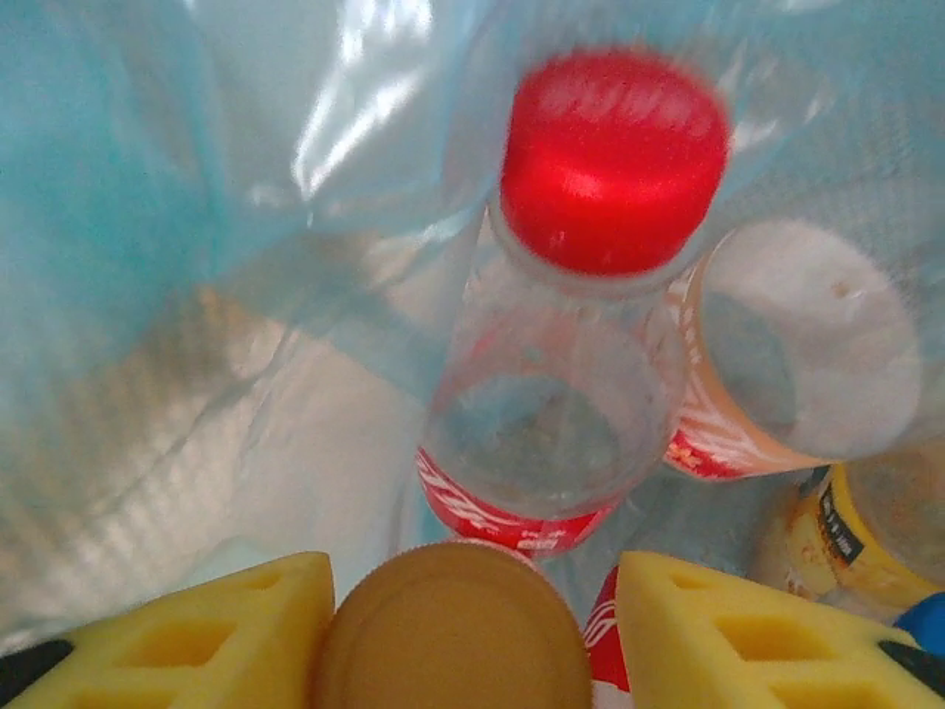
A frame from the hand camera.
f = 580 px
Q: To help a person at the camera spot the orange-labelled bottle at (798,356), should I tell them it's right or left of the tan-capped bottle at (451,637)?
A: right
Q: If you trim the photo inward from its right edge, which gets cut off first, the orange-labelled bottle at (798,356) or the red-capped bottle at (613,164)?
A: the orange-labelled bottle
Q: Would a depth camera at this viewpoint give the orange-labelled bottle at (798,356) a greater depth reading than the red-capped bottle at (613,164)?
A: yes
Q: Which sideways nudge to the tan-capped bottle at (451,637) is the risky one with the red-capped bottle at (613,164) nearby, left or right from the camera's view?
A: right
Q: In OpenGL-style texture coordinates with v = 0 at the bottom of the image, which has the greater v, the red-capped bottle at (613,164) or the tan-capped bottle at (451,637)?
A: the red-capped bottle
